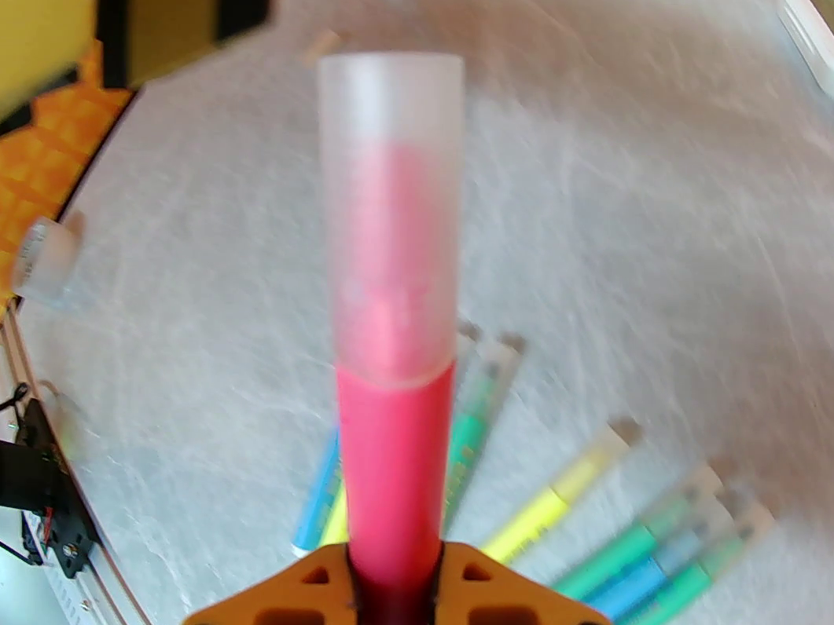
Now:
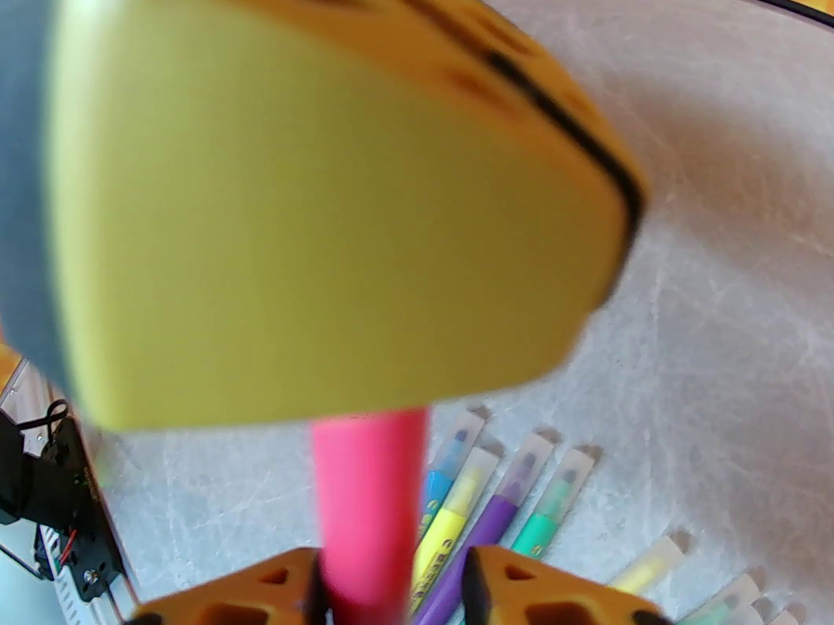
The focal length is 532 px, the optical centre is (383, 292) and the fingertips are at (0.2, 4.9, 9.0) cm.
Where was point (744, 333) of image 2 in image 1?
[668, 203]
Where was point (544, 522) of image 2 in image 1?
[472, 423]
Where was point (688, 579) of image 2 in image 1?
[638, 471]
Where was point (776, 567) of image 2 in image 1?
[738, 452]
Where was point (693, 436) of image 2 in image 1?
[623, 315]
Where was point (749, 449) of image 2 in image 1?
[688, 324]
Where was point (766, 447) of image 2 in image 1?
[707, 321]
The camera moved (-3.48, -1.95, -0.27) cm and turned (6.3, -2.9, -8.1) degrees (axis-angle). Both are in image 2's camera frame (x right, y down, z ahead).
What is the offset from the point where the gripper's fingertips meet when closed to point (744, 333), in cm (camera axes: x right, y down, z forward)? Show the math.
Match in image 1: (668, 203)
Lens distortion: too large to triangulate
Depth by eye ~ 22.3 cm
Right of the camera ~ 18.6 cm
Down from the camera ~ 2.1 cm
From the fingertips = (right, down, depth) - fingertips = (18.6, 2.1, 22.3) - (0.2, 4.9, 9.0) = (18.4, -2.8, 13.3) cm
Between the fingers? no
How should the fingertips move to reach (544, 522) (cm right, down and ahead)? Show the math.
Match in image 1: (472, 423)
Lens distortion: too large to triangulate
Depth by eye ~ 22.0 cm
Right of the camera ~ 7.5 cm
Down from the camera ~ 10.7 cm
From the fingertips = (right, down, depth) - fingertips = (7.5, 10.7, 22.0) - (0.2, 4.9, 9.0) = (7.3, 5.8, 13.0) cm
Between the fingers? no
